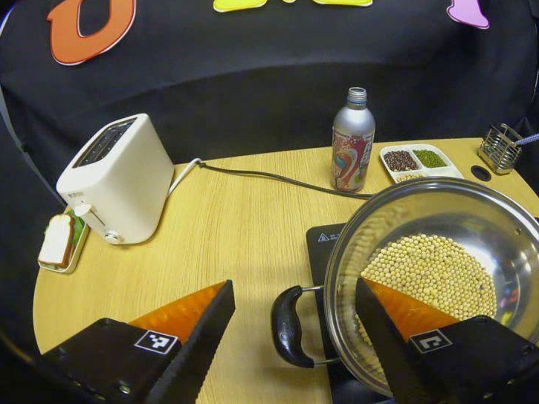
(1) Horizontal position check: is the small bottle near [352, 142] right or left of the pot near [451, 207] in the image? Answer in JSON.
Solution: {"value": "left"}
(2) Which horizontal direction does the pot near [451, 207] take toward the white toaster near [114, 181] in this image, right or left? Answer in JSON.
Solution: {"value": "left"}
(3) In the image, does the small bottle near [352, 142] appear up or down from the pot near [451, 207]? Answer in JSON.
Solution: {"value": "up"}
(4) Does the small bottle near [352, 142] measure narrower than 1.1 inches? Answer in JSON.
Solution: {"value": false}
